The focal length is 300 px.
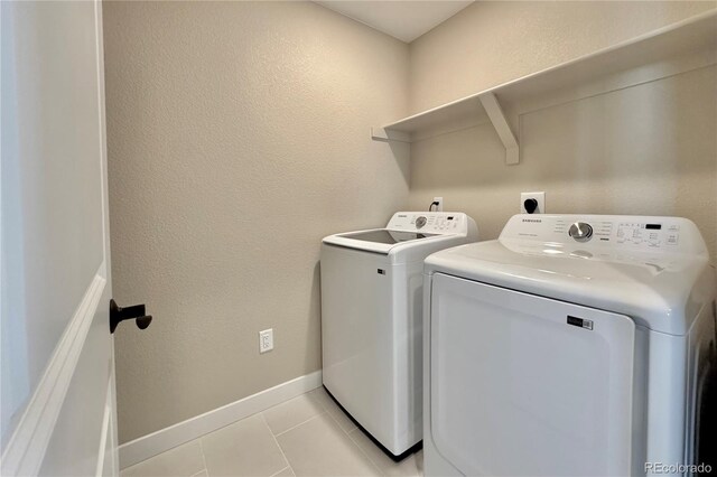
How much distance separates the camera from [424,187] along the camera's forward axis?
2.17 m

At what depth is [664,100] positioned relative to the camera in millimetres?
1179

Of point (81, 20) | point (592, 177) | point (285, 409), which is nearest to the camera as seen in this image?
point (81, 20)

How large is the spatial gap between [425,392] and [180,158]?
1.46 meters

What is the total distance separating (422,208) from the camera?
7.12 ft

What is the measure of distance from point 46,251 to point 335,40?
203 cm

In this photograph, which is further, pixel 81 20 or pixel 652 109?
pixel 652 109

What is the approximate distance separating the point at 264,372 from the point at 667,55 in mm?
2263

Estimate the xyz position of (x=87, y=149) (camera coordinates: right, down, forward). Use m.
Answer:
(-0.42, -0.14, 0.47)

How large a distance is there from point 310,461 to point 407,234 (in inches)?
48.9

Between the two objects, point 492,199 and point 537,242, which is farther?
point 492,199

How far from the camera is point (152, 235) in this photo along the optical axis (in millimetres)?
1330

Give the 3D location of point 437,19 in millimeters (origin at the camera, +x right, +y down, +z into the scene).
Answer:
(506, -1402, 1925)

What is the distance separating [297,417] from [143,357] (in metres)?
0.81

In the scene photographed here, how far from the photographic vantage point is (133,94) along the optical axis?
126 centimetres

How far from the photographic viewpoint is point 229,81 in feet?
4.89

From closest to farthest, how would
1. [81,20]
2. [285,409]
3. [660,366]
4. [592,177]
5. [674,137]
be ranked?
[81,20]
[660,366]
[674,137]
[592,177]
[285,409]

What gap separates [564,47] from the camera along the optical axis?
1438 mm

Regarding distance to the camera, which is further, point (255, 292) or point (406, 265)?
point (255, 292)

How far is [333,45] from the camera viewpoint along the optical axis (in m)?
1.83

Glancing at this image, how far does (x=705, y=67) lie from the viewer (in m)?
1.09

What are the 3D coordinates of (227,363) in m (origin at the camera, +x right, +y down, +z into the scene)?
(-0.68, 0.65, 1.56)

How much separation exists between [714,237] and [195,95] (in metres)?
2.19
